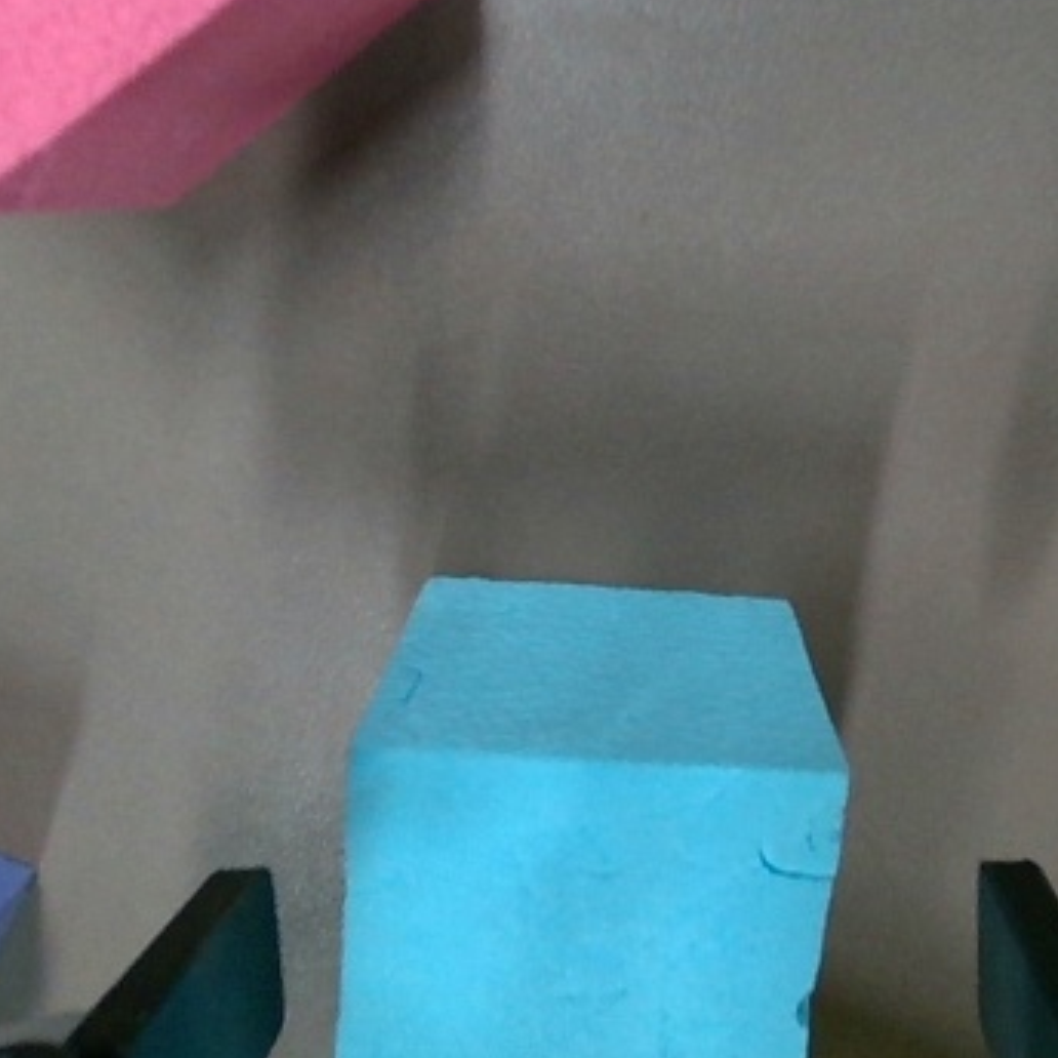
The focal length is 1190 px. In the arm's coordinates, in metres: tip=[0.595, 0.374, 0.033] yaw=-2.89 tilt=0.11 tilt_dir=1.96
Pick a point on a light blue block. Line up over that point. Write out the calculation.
Light blue block: at (595, 798)
Spot straight below the gripper: (629, 881)
Error right in the image ≈ -0.003 m
Error up in the image ≈ 0.024 m
Image right, in the arm's axes = (cos(yaw), sin(yaw)) = (cos(-2.89), sin(-2.89)) = (-0.969, -0.249)
Image up, in the arm's axes = (-sin(yaw), cos(yaw)) = (0.249, -0.969)
Move = error right × image right + error up × image up = -0.003 × (-0.969, -0.249) + 0.024 × (0.249, -0.969) = (0.009, -0.023) m
Target = tip + move = (0.595, 0.374) + (0.009, -0.023) = (0.604, 0.351) m
Length of the move = √(0.009² + (-0.023)²) = 0.025 m
Lined up to begin with (within 0.02 m)? 0.025 ≥ 0.02, so no
